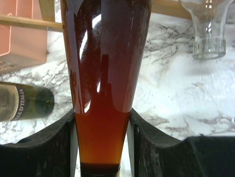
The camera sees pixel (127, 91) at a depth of 11 centimetres.
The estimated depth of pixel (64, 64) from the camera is 35 centimetres.
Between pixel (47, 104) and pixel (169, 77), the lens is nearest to pixel (169, 77).
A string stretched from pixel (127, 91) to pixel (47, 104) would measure 28 centimetres.
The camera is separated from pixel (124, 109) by 12 centimetres.
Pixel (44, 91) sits 34 centimetres from the camera.
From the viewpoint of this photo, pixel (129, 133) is 12 centimetres away.
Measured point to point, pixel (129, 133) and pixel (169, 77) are 15 centimetres apart.
